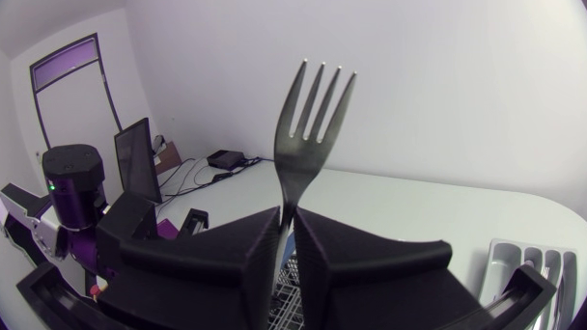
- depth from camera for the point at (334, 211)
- Around 63.2 cm
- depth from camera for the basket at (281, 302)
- Around 28.8 cm
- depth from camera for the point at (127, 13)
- Around 156.2 cm
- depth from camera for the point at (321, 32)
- Around 59.8 cm
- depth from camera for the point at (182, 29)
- Around 103.8 cm
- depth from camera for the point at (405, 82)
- Around 53.1 cm
